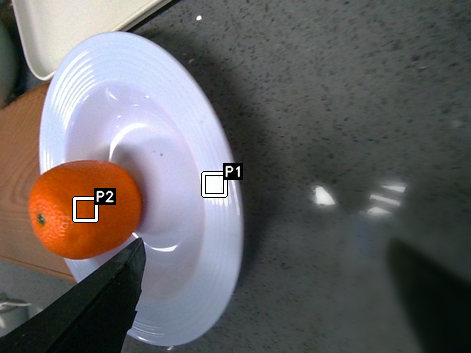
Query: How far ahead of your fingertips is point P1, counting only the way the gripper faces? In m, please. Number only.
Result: 0.055
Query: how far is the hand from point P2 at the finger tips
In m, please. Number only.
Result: 0.134
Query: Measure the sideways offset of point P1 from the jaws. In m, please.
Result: left by 0.019
